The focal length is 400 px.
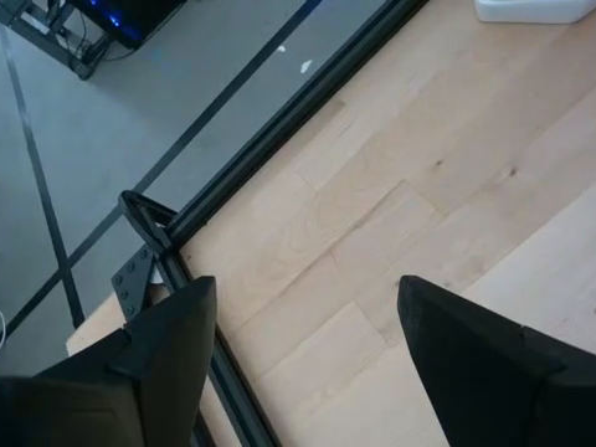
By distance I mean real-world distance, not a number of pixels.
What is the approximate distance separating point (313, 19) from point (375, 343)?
1.591 meters

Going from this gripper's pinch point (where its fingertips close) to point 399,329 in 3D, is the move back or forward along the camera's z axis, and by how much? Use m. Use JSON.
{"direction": "forward", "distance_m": 0.184}

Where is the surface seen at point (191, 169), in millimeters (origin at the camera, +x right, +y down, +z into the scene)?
(-448, -227, 1668)

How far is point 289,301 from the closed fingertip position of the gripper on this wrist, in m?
0.235

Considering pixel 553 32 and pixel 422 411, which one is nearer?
pixel 422 411

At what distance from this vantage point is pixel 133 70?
2.138 metres

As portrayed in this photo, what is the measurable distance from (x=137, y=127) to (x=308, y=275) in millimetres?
1881

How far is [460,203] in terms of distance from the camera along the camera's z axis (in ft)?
0.991

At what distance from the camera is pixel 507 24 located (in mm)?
329

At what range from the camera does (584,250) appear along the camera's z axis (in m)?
0.259

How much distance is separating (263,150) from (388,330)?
20.1 centimetres

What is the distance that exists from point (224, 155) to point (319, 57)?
0.525 metres

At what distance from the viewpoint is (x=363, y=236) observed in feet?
1.078

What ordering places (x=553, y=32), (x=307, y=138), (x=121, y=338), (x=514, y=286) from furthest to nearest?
(x=307, y=138)
(x=553, y=32)
(x=514, y=286)
(x=121, y=338)

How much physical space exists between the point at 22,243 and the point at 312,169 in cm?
238.0

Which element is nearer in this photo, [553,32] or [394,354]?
[394,354]

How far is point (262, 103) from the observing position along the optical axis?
62.72 inches

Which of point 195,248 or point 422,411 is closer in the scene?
point 422,411

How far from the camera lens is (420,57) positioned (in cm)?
35.5

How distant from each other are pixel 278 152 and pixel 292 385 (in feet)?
0.701

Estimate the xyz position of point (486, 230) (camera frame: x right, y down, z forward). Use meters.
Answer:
(0.131, 0.005, 0.288)

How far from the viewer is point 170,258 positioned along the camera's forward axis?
1.289 ft

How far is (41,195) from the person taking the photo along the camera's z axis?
87.18 inches

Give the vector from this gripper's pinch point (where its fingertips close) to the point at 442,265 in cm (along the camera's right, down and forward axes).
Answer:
(10.0, 1.0, 18.4)

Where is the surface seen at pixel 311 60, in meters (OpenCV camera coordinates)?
(0.048, -0.625, 1.546)

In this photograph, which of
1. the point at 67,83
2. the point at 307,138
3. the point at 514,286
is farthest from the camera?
the point at 67,83

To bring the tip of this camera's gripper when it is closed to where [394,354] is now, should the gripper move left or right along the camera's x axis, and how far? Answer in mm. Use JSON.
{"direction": "right", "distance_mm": 65}
